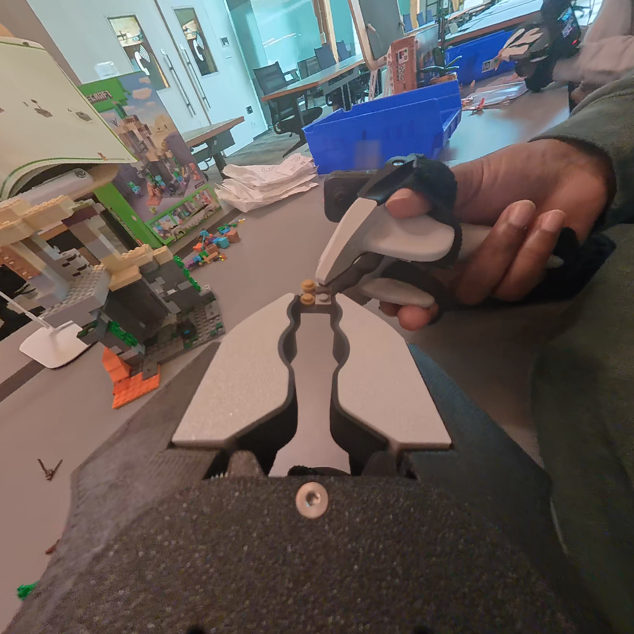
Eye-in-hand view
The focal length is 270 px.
Next: the surface at (494, 236) or the grey worktop at (274, 233), which is closer to the camera? Answer: the surface at (494, 236)
Camera-to-surface at (10, 45) range? Answer: 345 mm
What's the depth of the surface at (160, 285) in this frame? Answer: 333 mm
What distance is the surface at (500, 305) from the camera at? Answer: 240 mm
Looking at this photo, is the surface at (286, 156) or the surface at (380, 49) farther from where the picture was taken? Answer: the surface at (286, 156)
Now find how far the grey worktop at (274, 233) is from the surface at (469, 191). Answer: 361 mm
What's the spatial distance between the surface at (10, 45) and the surface at (494, 236)? Answer: 616 mm
What depth does the camera see the surface at (469, 191) at? Answer: 164 mm
